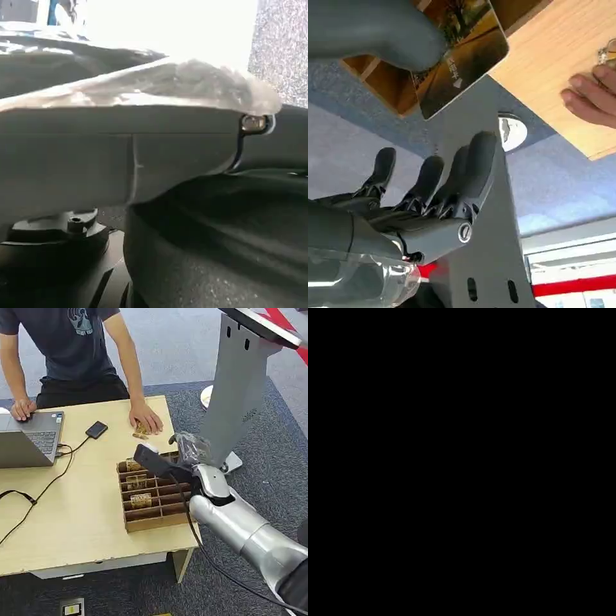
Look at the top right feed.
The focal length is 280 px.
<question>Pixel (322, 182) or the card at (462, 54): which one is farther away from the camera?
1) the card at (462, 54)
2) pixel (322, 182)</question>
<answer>2)</answer>
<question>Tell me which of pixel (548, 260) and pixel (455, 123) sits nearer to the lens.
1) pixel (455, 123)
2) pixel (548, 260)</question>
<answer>1)</answer>
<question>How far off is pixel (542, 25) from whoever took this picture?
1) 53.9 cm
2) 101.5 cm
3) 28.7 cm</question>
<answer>3)</answer>
